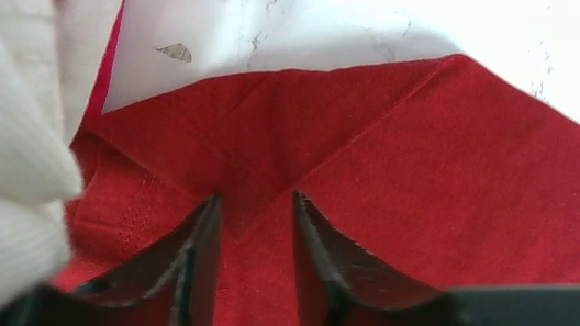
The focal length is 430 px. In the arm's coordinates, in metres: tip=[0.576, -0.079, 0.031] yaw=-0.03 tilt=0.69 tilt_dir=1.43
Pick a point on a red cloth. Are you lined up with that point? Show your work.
Red cloth: pixel (452, 172)
Spot straight below the gripper: (251, 196)
Error right in the picture ~ 0.077 m
Error up in the picture ~ 0.006 m
Picture right, in the arm's axes = (cos(yaw), sin(yaw)) = (cos(-0.03), sin(-0.03)) = (1.000, -0.030)
Picture up, in the arm's axes = (-sin(yaw), cos(yaw)) = (0.030, 1.000)
Move = error right * picture right + error up * picture up = 0.077 * (1.000, -0.030) + 0.006 * (0.030, 1.000) = (0.077, 0.004) m
New position = tip + move = (0.576, -0.079) + (0.077, 0.004) = (0.653, -0.075) m
Length of the move = sqrt(0.077**2 + 0.004**2) = 0.077 m
Lined up (within 0.02 m)? 0.077 >= 0.02, so no
